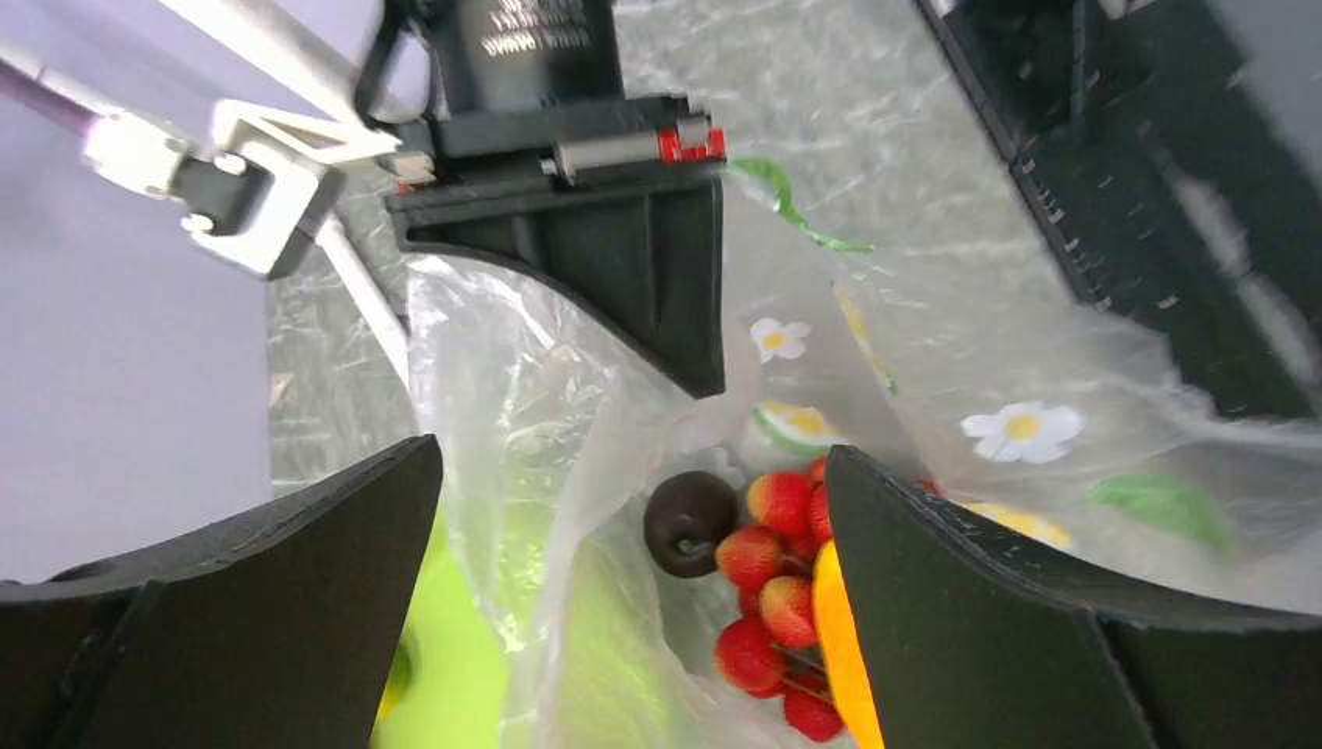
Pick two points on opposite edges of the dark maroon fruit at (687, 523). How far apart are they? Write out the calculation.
Real size ≈ 6.6 cm
Edge pixels: (664, 570), (712, 475)
Size in pixels = √((712 − 664)² + (570 − 475)²) = 106 px
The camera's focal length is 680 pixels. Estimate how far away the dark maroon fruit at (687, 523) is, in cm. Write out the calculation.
Depth = focal length × real size / size in pixels = 680 × 6.6 / 106 = 42.3 cm
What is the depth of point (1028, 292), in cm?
40.7
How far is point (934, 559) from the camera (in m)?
0.092
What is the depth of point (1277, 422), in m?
0.338
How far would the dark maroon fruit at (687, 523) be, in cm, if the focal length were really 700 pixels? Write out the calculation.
Depth = focal length × real size / size in pixels = 700 × 6.6 / 106 = 43.6 cm
